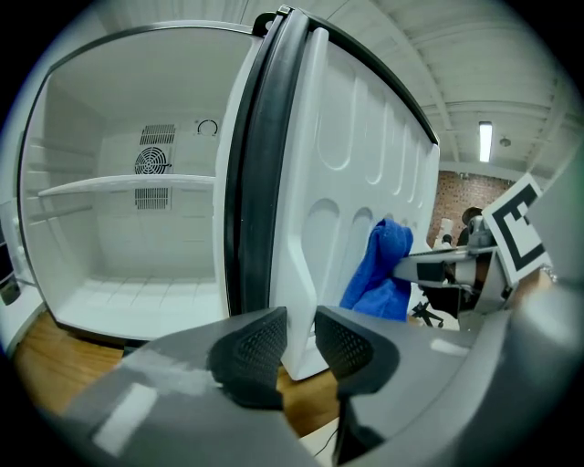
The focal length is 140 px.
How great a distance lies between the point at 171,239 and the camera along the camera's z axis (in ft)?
0.883

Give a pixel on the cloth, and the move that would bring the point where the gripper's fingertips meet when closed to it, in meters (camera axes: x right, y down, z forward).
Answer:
[378, 269], offset (0.091, -0.013, 0.044)

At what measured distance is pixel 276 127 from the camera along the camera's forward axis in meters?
0.083

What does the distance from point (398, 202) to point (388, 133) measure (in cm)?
10.5

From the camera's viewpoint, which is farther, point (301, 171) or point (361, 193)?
point (361, 193)

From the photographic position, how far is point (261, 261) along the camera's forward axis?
11.1 cm

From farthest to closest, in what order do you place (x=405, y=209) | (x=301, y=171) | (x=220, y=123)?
(x=220, y=123), (x=405, y=209), (x=301, y=171)

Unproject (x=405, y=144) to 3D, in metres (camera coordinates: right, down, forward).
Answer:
(0.175, -0.150, 0.163)

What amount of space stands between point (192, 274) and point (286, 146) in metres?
0.358

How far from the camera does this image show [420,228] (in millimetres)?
247

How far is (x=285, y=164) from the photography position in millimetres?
96

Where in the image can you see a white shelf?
(127, 185)

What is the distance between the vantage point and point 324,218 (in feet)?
0.437

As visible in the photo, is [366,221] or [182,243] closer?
[366,221]

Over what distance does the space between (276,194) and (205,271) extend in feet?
1.066

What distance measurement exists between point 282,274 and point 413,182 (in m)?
0.275

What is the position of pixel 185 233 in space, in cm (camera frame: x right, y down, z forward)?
(-27.4, -0.8, 28.3)

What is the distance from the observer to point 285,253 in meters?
0.105

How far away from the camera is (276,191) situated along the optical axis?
0.329 ft
